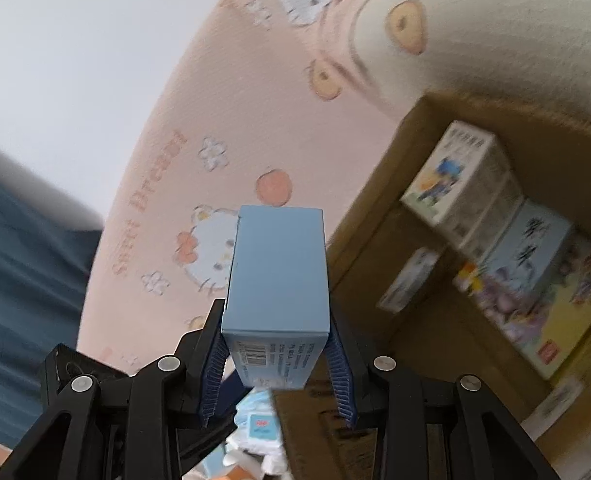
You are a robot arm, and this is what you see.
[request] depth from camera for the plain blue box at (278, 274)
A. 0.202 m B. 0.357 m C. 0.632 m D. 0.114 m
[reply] D. 0.114 m
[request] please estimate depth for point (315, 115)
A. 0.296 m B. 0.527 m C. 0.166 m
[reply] B. 0.527 m
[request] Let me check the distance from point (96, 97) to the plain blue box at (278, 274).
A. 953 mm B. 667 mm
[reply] B. 667 mm
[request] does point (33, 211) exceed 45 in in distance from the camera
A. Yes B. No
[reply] B. No
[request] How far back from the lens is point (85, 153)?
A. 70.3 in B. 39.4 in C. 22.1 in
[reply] C. 22.1 in
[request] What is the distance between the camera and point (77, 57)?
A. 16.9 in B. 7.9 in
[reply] A. 16.9 in
